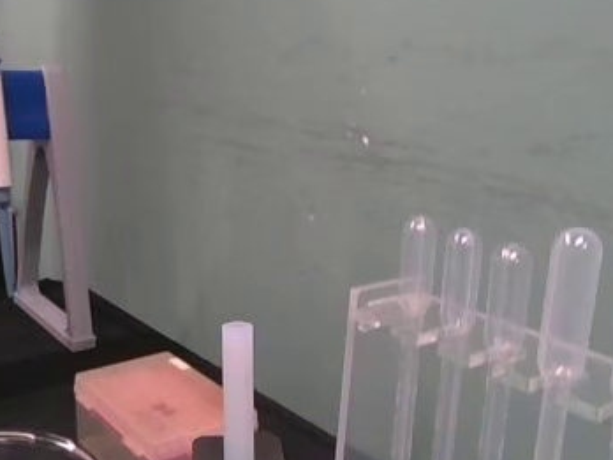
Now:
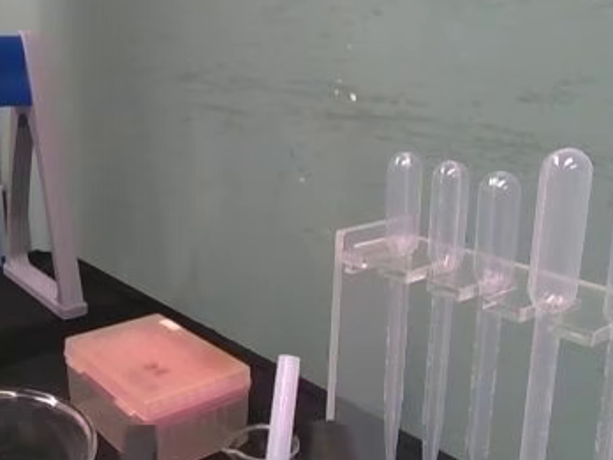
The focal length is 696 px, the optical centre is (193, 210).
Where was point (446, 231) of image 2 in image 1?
[458, 295]
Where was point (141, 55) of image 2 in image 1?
[157, 88]
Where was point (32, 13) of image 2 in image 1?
[51, 41]
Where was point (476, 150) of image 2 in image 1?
[486, 198]
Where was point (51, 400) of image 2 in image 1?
[68, 445]
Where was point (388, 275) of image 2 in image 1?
[400, 335]
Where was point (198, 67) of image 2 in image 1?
[212, 103]
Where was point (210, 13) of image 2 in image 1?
[226, 50]
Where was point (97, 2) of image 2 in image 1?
[115, 34]
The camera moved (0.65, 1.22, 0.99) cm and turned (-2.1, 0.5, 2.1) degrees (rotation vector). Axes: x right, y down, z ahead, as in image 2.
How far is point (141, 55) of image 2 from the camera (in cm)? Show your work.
In image 1: (157, 88)
Lens distortion: small
Without the rotation = (157, 88) rotated by (2.1, -0.5, -2.1) degrees = (146, 63)
Parallax in y = 63 - 55 = 8 px, too small to triangulate
Estimated depth ≈ 118.4 cm
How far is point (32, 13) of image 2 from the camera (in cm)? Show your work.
In image 1: (51, 41)
Lens distortion: small
Without the rotation = (51, 41) rotated by (2.1, -0.5, -2.1) degrees = (37, 19)
Parallax in y = 19 - 13 = 6 px, too small to triangulate
Estimated depth ≈ 152.1 cm
